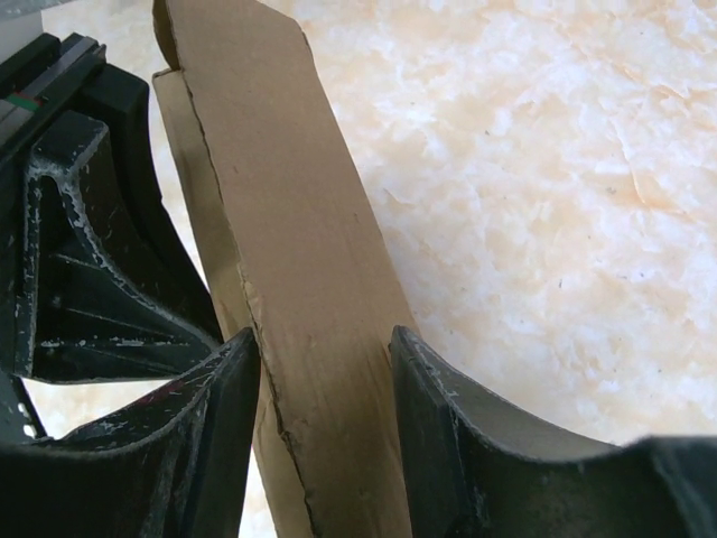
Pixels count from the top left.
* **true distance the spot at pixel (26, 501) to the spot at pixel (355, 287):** 11.9 cm.
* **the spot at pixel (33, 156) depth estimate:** 10.1 cm.
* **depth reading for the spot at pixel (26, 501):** 4.0 cm.
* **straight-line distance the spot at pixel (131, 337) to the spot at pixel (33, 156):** 8.1 cm.
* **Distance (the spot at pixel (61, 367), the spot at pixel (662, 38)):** 47.6 cm.
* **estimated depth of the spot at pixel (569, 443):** 6.9 cm.
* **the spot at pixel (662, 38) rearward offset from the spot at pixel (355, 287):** 24.5 cm.
